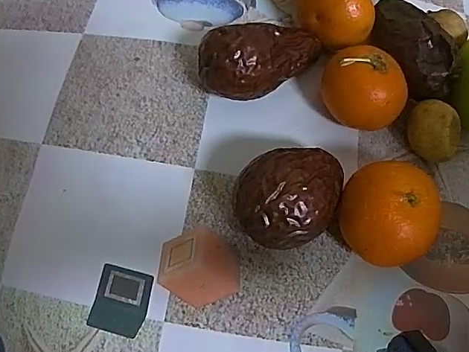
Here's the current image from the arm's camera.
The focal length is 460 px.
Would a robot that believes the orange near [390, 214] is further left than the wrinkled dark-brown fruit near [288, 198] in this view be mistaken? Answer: Yes.
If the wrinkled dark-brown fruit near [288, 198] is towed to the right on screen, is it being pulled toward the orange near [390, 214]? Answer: Yes.
